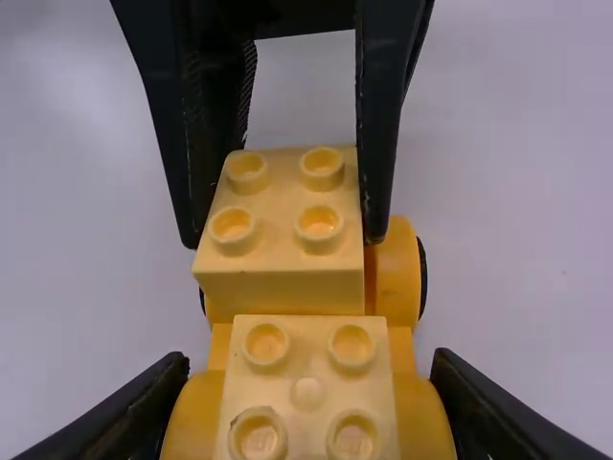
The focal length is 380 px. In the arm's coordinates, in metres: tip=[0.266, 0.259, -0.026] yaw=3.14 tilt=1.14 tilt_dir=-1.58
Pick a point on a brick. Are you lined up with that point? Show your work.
Brick: at (278, 278)
Where the gripper would land, going straight down: (310, 372)
Offset right in the picture ≈ -0.006 m
Offset up in the picture ≈ 0.007 m
Picture right, in the arm's axes = (cos(yaw), sin(yaw)) = (cos(3.14), sin(3.14)) = (-1.000, 0.002)
Picture up, in the arm's axes = (-sin(yaw), cos(yaw)) = (-0.002, -1.000)
Move = offset right * picture right + offset up * picture up = -0.006 * (-1.000, 0.002) + 0.007 * (-0.002, -1.000) = (0.006, -0.007) m
Goal = tip + move = (0.266, 0.259) + (0.006, -0.007) = (0.272, 0.252) m
Length of the move = sqrt(0.006^2 + (-0.007)^2) = 0.009 m
Lined up (within 0.02 m)? 0.009 < 0.02, so yes
